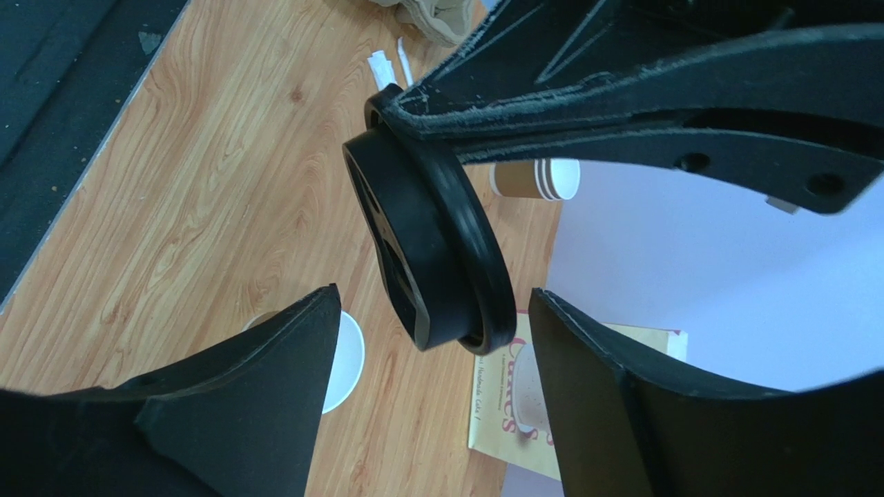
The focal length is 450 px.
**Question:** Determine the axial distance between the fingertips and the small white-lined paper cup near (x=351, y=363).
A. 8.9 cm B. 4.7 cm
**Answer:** A

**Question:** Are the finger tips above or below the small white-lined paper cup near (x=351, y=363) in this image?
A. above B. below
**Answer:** A

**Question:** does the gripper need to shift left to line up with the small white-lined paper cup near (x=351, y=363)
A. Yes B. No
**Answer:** A

